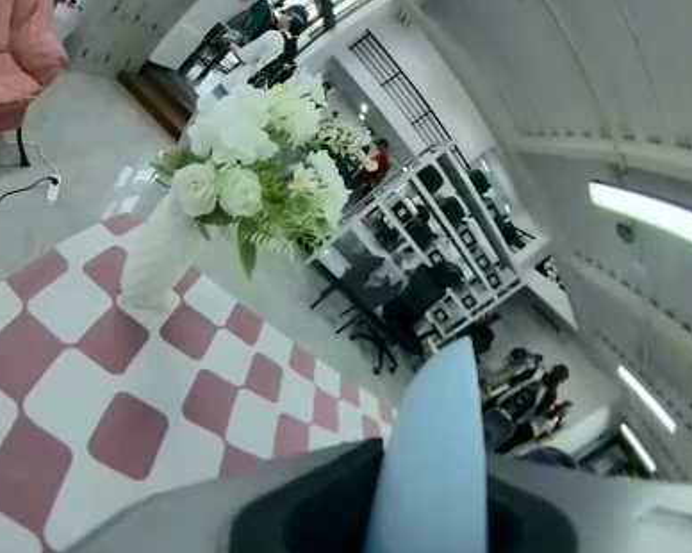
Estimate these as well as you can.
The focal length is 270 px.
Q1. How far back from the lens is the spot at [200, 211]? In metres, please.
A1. 0.215 m

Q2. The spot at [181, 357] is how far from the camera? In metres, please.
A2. 0.336 m

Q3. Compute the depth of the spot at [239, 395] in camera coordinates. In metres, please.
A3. 0.366 m

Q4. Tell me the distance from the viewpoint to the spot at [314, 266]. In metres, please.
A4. 2.901 m

